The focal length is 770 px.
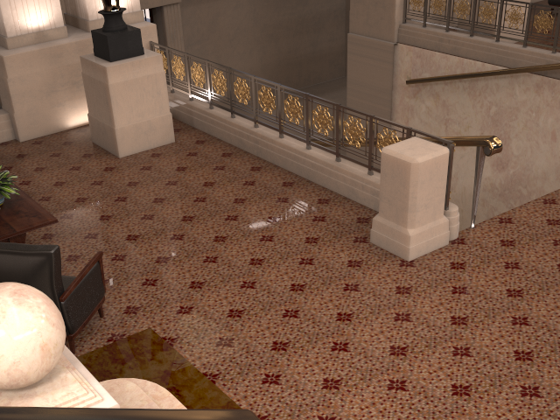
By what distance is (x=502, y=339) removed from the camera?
5127 millimetres

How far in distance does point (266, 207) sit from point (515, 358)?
294 cm

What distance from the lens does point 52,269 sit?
4.77 meters

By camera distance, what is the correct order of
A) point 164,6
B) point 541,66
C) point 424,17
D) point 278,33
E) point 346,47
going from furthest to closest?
point 346,47
point 278,33
point 164,6
point 424,17
point 541,66

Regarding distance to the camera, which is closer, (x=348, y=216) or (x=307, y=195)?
(x=348, y=216)

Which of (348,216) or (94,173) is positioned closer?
(348,216)

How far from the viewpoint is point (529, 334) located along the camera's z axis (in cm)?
516

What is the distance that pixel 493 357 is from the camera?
4944mm

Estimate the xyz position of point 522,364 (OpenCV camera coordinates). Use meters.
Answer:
(1.53, 0.97, 4.86)

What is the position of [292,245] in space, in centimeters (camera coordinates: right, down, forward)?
(10, 30, 647)

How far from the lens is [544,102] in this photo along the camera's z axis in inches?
411

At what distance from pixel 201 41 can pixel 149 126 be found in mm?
10544

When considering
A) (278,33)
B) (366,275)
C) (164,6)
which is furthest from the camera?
(278,33)

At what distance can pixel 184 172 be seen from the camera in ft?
26.4

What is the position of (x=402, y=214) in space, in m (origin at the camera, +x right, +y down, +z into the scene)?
(0.94, 0.05, 6.09)

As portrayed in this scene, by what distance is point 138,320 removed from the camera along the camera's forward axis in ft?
18.1

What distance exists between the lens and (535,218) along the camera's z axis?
6732 millimetres

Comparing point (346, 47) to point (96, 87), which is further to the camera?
point (346, 47)

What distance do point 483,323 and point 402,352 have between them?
665 mm

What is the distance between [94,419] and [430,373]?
108 inches

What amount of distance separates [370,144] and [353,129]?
236mm

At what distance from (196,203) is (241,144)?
1.41m

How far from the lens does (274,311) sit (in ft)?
18.2
